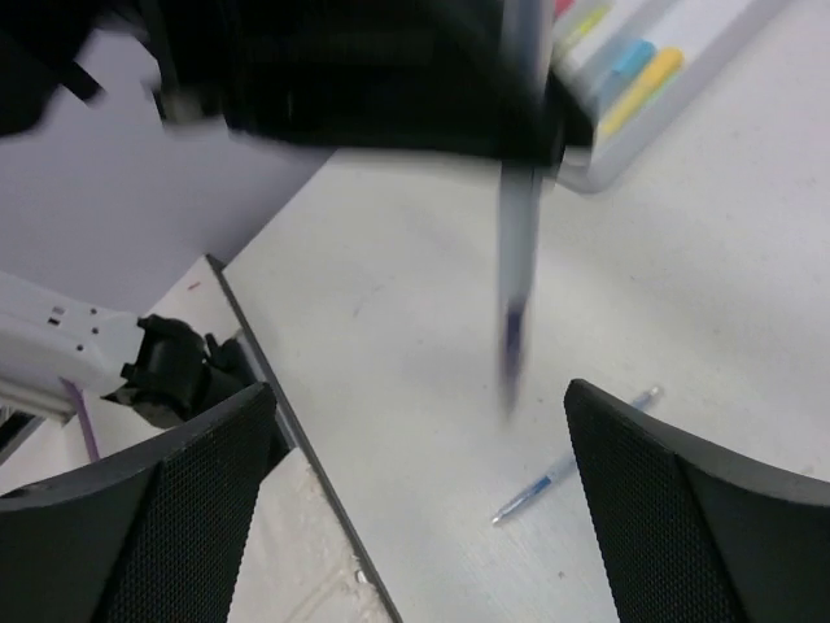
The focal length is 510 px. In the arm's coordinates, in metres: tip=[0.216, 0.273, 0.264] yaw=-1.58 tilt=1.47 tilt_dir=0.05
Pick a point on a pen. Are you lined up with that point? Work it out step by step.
Pen: pixel (563, 467)
Spot straight below the gripper: (616, 529)
Offset right in the picture ≈ -0.027 m
Offset up in the picture ≈ 0.044 m
Picture right, in the arm's axes = (cos(yaw), sin(yaw)) = (cos(-1.58), sin(-1.58)) = (-0.009, -1.000)
Picture up, in the arm's axes = (-sin(yaw), cos(yaw)) = (1.000, -0.009)
Move = offset right × picture right + offset up × picture up = -0.027 × (-0.009, -1.000) + 0.044 × (1.000, -0.009) = (0.044, 0.027) m
New position = tip + move = (0.216, 0.273) + (0.044, 0.027) = (0.260, 0.300) m
Length of the move = √(0.044² + 0.027²) = 0.052 m
Lined up (within 0.02 m)? 0.052 ≥ 0.02, so no
